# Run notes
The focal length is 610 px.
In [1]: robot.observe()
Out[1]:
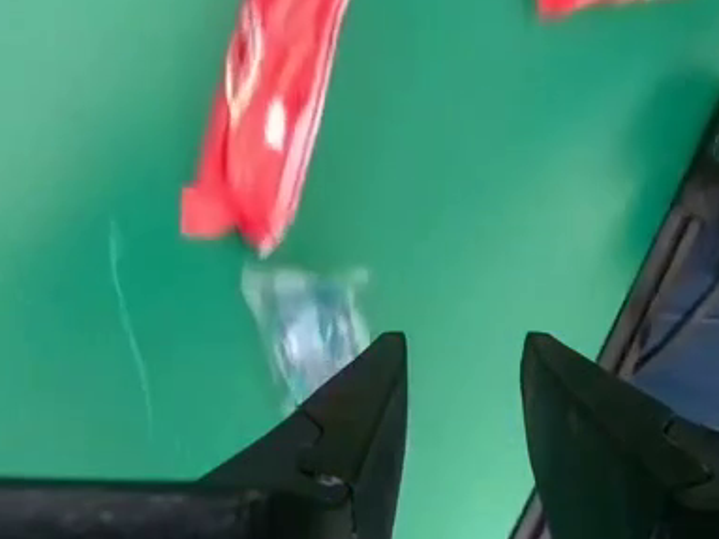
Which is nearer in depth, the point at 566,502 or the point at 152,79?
point at 566,502
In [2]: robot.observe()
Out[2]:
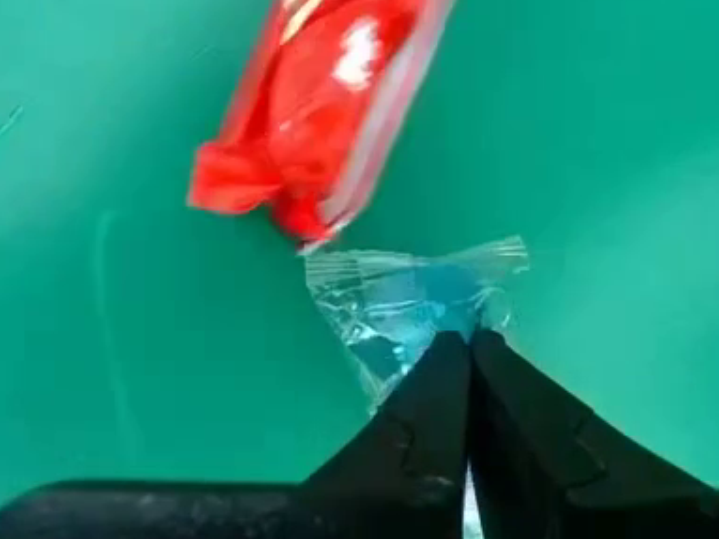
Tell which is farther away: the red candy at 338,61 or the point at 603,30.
point at 603,30
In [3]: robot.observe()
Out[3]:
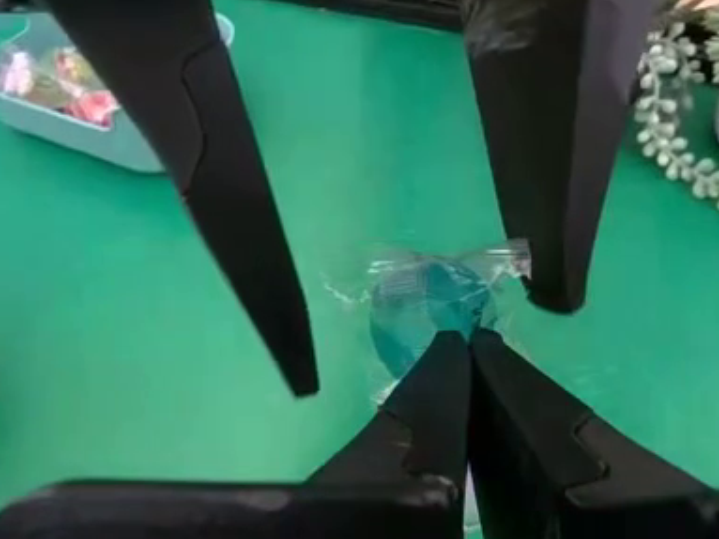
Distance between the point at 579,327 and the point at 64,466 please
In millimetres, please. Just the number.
247
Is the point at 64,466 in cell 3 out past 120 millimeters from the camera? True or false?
true
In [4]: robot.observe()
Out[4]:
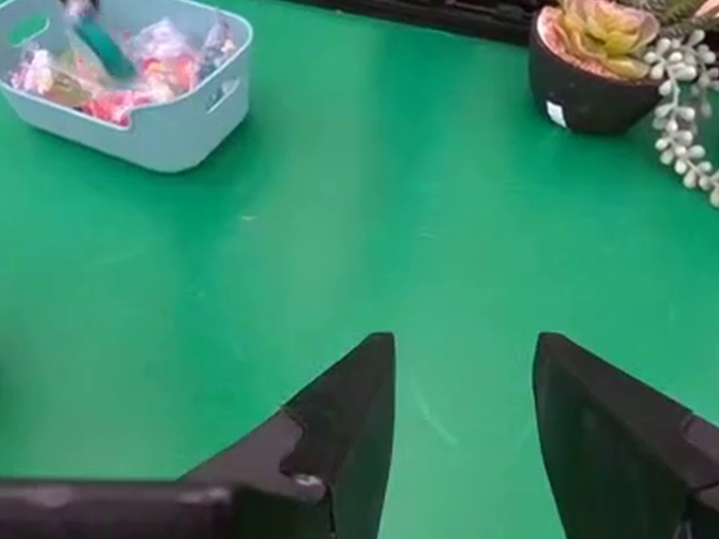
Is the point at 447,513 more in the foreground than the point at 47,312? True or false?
true
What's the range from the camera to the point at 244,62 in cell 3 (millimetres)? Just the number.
449
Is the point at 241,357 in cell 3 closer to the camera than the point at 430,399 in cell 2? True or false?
false
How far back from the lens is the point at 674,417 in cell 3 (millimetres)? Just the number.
278
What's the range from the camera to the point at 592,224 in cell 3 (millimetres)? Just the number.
100
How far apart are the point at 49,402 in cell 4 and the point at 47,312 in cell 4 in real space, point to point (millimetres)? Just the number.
51
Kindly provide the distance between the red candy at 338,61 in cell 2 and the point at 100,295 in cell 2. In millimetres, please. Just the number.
62
